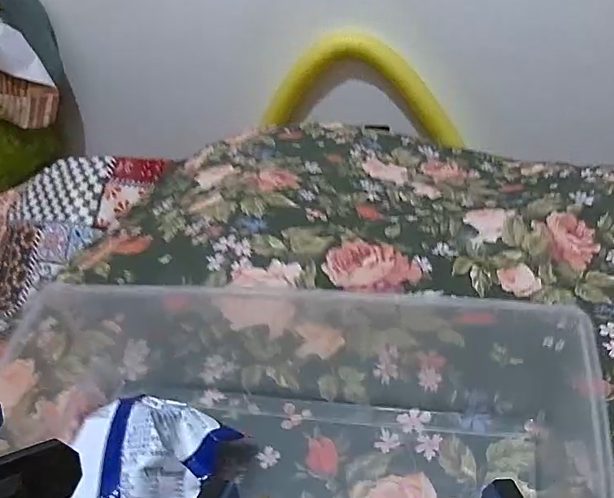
Question: Estimate the camera's range to point (131, 41).
[A] 262.1 centimetres
[B] 68.2 centimetres
[C] 133.7 centimetres
Answer: [C] 133.7 centimetres

Question: Tell me the distance from the camera to point (402, 181).
[A] 113.9 centimetres
[B] 51.9 centimetres
Answer: [B] 51.9 centimetres

Question: From the camera, how far is point (160, 219)?
[A] 161.1 centimetres
[B] 83.9 centimetres
[C] 43.7 centimetres
[D] 309.6 centimetres
Answer: [C] 43.7 centimetres

Question: Guess how far point (59, 474) is from the lens.
[A] 39.0 centimetres
[B] 12.2 centimetres
[C] 17.9 centimetres
[D] 26.5 centimetres
Answer: [B] 12.2 centimetres

Question: Is point (115, 77) less than 70 centimetres away from where the picture was taken?
[A] No
[B] Yes
Answer: [A] No

Question: Say which is more distant from the camera: point (468, 228) or point (388, 158).
[A] point (388, 158)
[B] point (468, 228)
Answer: [A] point (388, 158)

